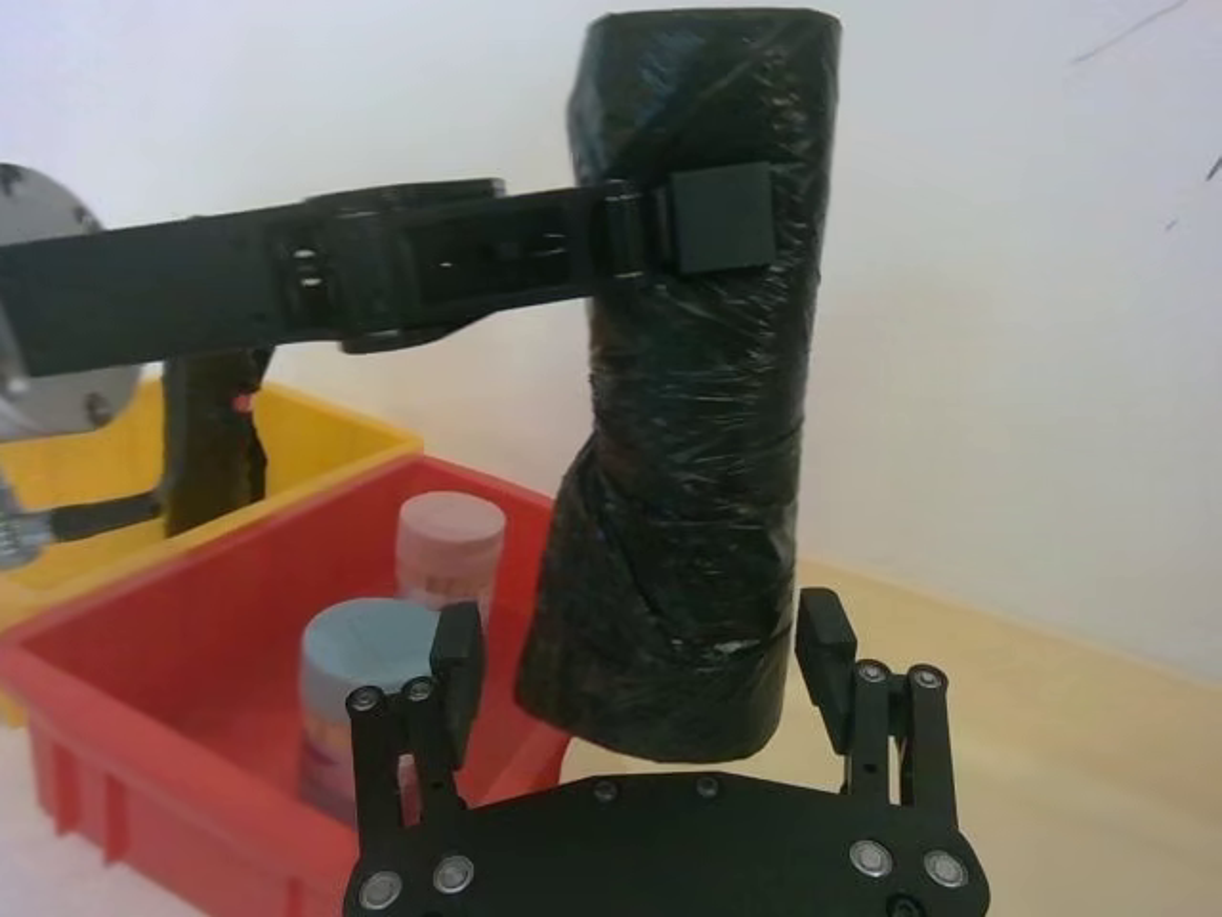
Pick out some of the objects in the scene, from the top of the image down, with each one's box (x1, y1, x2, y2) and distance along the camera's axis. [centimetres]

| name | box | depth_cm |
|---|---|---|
| yellow plastic bin | [0, 382, 422, 726] | 48.3 |
| red plastic bin | [0, 457, 569, 917] | 30.8 |
| jar with pink lid | [395, 491, 506, 632] | 33.4 |
| jar with blue lid | [300, 598, 439, 823] | 25.6 |

